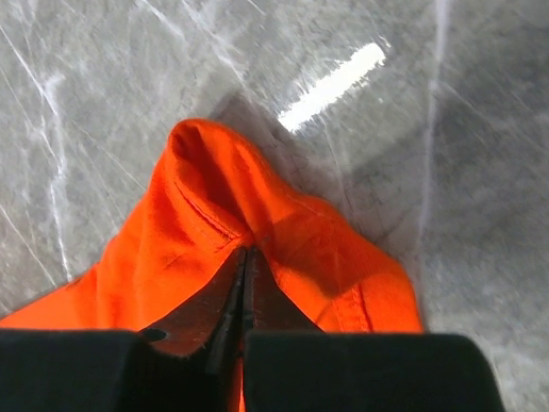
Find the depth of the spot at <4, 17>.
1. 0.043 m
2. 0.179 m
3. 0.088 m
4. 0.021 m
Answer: 2. 0.179 m
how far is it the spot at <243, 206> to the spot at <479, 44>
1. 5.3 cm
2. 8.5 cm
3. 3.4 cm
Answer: 2. 8.5 cm
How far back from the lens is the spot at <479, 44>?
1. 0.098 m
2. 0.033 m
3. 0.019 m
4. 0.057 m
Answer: 1. 0.098 m
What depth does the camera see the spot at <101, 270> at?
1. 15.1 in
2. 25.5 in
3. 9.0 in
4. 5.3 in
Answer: 3. 9.0 in
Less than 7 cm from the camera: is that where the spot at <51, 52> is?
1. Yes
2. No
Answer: 2. No
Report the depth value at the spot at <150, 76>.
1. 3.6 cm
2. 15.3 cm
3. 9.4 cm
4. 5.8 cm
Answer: 2. 15.3 cm
